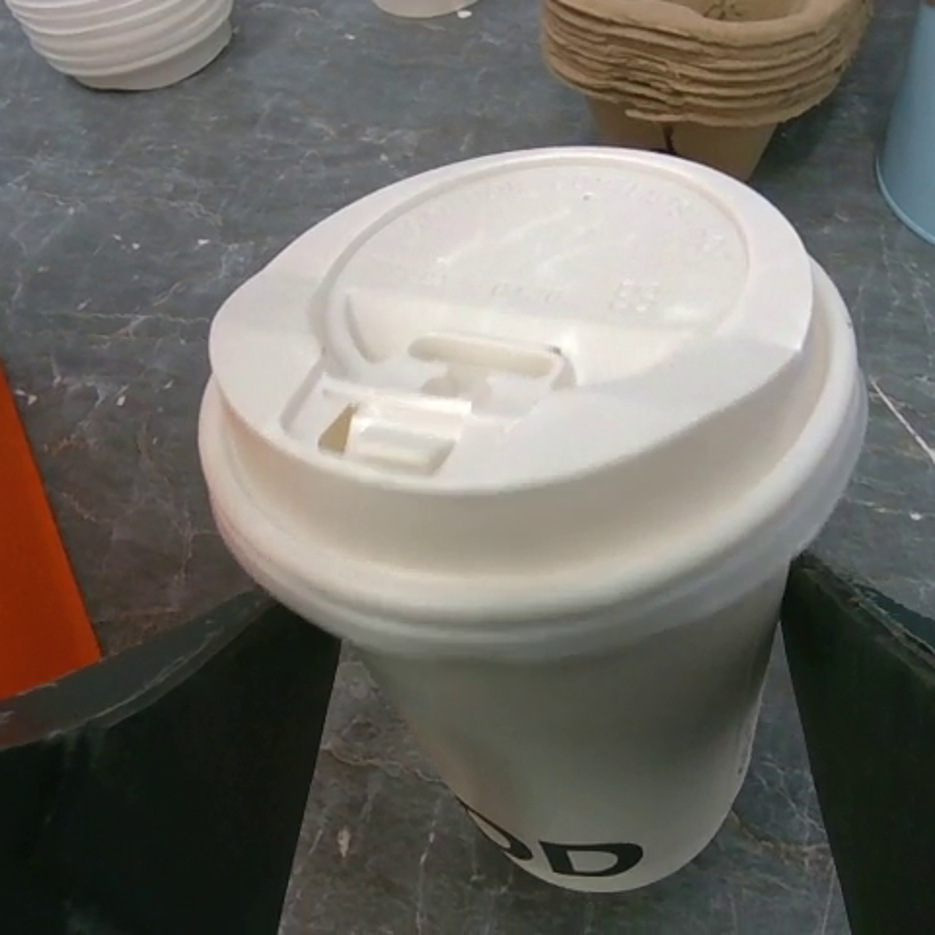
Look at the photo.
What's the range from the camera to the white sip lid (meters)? 0.091
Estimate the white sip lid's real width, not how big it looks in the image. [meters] 0.082
